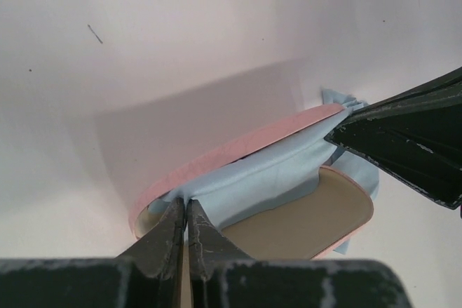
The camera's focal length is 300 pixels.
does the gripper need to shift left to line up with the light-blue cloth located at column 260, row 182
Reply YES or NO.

NO.

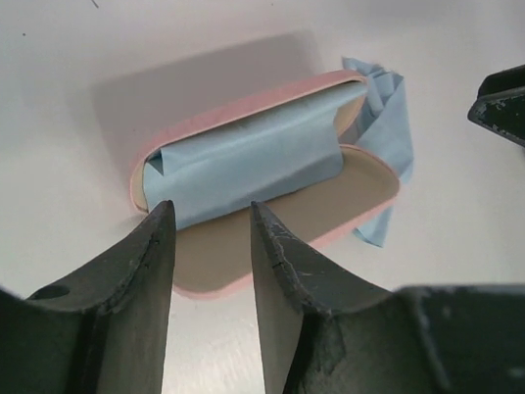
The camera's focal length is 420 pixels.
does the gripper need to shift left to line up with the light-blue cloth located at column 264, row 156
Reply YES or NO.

NO.

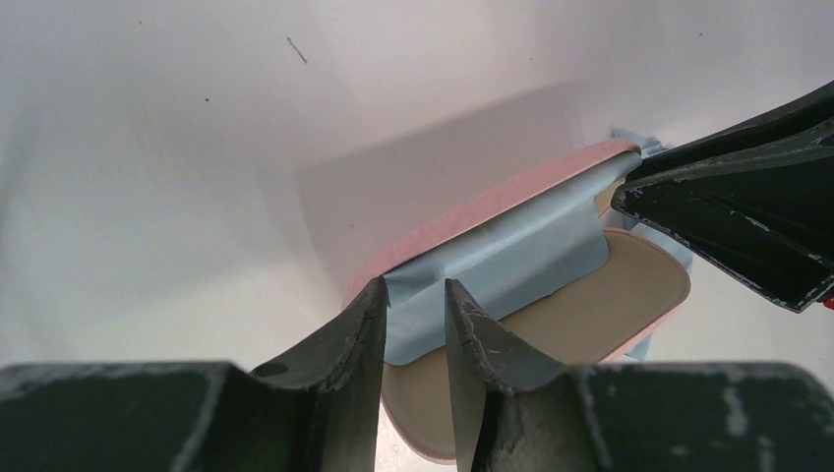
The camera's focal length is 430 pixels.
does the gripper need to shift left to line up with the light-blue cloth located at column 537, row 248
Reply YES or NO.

NO.

